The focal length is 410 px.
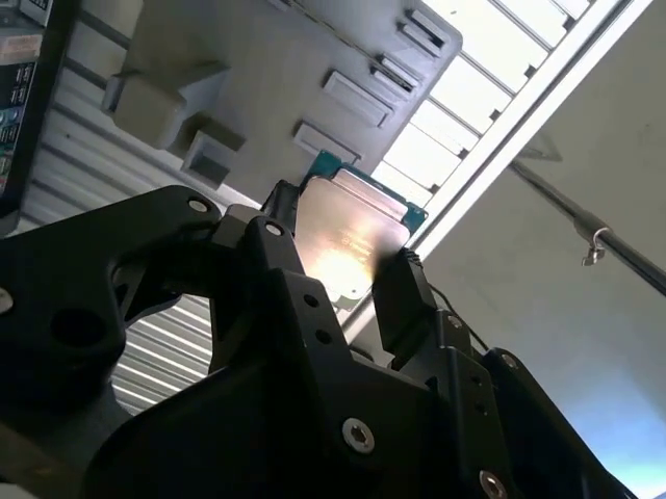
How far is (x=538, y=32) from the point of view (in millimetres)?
315

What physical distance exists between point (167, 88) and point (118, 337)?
18.2 centimetres

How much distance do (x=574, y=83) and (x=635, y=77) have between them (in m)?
1.018

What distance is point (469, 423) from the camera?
7.6 centimetres

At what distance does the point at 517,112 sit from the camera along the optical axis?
34.3cm

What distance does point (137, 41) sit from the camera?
31.6 cm

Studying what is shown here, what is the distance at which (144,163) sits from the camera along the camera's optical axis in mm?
368

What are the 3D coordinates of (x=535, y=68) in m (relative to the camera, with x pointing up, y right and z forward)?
(0.145, 0.163, 0.327)

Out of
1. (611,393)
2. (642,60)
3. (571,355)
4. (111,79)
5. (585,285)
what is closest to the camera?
(111,79)

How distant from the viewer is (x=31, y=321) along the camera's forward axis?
58 mm

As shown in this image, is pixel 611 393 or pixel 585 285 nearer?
pixel 585 285

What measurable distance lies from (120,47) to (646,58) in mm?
1275

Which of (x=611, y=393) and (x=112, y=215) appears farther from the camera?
(x=611, y=393)

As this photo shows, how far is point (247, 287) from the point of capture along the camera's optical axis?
9.6cm

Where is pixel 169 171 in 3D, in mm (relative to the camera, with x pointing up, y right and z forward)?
(71, -148, 372)

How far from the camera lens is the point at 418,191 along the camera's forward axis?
0.380 m

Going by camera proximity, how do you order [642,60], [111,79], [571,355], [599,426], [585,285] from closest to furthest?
[111,79]
[642,60]
[585,285]
[571,355]
[599,426]

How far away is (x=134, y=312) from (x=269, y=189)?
0.957ft

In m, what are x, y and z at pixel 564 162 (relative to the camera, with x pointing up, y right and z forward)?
(0.252, 0.678, 1.192)

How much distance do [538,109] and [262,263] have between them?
0.330 metres

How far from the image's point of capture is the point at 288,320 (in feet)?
0.260

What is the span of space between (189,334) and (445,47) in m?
0.385

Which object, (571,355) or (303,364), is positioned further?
(571,355)
